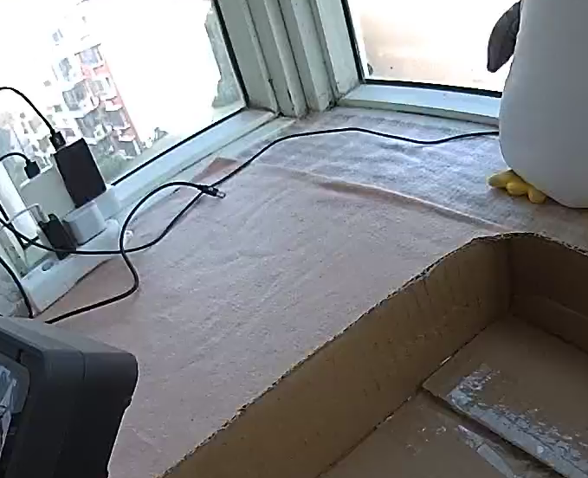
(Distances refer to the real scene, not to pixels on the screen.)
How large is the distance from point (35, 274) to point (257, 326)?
0.930ft

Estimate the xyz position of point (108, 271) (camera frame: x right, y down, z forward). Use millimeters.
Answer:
(-185, 24, 514)

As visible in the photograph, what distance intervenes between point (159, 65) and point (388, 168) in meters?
0.33

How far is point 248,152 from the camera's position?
659mm

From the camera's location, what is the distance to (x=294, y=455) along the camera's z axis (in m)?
0.24

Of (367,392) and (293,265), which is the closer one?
(367,392)

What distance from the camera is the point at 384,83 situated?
27.33 inches

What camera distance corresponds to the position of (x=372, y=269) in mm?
387

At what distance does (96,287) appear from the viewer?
49.5 cm

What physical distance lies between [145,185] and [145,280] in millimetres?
184

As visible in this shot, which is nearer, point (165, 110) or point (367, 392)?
point (367, 392)

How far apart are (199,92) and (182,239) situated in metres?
0.27

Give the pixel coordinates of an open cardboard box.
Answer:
(288, 405)

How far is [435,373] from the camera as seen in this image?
279 mm

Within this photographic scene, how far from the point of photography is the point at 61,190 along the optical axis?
532mm

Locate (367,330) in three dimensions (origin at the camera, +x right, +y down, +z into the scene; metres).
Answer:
(0.035, 0.043, 0.251)

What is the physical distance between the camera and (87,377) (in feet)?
0.39

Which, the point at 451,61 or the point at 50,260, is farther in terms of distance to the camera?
the point at 451,61
